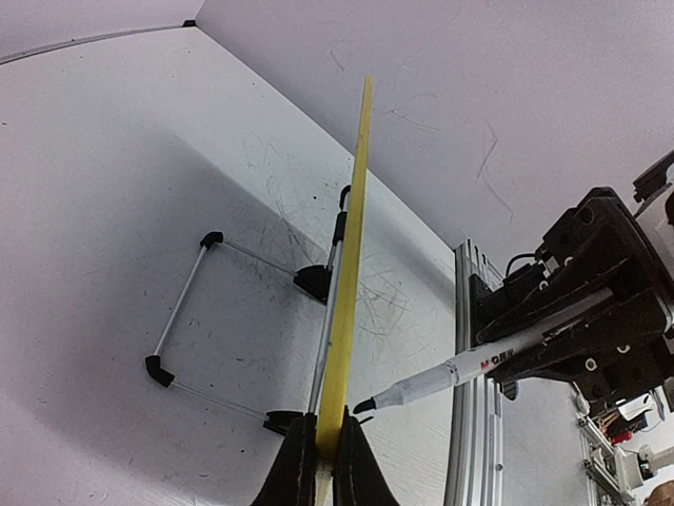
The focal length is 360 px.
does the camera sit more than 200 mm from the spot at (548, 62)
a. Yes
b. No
a.
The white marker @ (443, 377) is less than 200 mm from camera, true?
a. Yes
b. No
a.
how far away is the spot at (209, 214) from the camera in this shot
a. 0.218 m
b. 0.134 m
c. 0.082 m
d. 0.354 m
d.
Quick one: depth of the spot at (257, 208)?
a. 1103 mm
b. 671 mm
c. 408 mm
c.
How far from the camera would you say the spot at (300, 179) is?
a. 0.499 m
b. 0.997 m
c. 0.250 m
a.
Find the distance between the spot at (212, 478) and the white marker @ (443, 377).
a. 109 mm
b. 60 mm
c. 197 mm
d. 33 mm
c.
